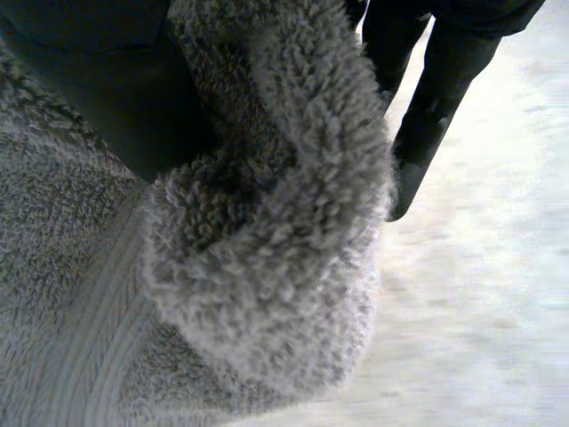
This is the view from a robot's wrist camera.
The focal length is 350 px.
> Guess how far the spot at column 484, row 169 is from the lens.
Looks like 63.8 cm.
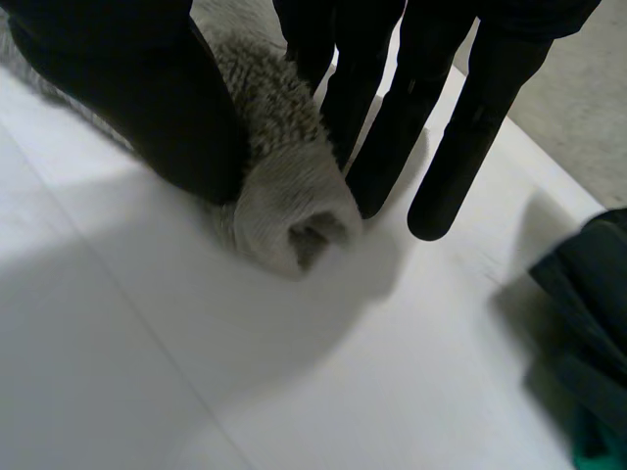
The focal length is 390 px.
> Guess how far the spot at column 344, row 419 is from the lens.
Looks like 10.6 cm.
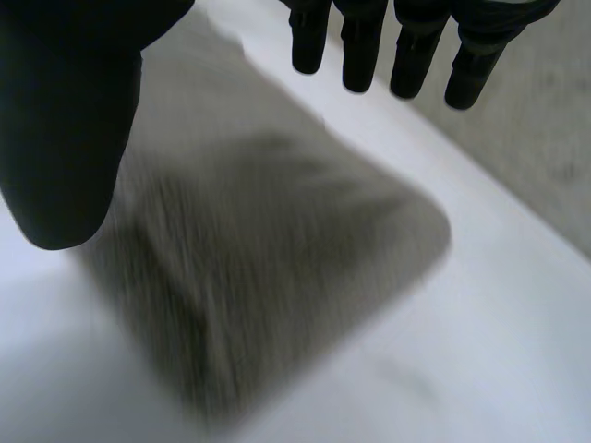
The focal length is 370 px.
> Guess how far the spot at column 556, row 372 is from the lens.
Looks like 25.0 cm.
